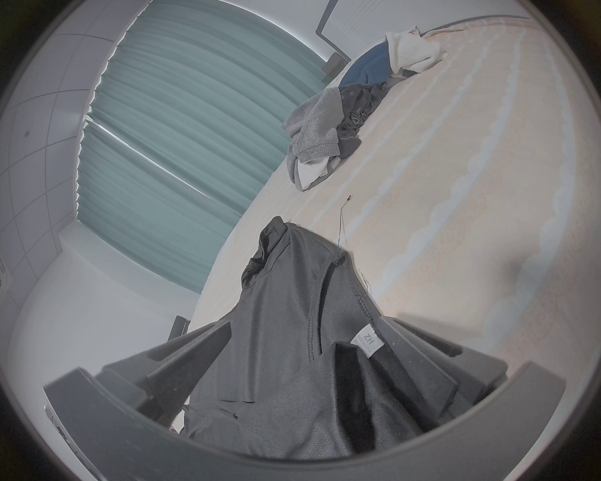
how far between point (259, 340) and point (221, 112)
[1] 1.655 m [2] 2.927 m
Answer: 1
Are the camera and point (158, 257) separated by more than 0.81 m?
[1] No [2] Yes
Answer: 2
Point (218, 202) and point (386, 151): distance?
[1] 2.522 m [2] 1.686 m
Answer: 2
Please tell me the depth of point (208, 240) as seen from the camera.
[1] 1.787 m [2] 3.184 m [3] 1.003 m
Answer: 1
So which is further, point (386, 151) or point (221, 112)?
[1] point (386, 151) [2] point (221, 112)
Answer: 2
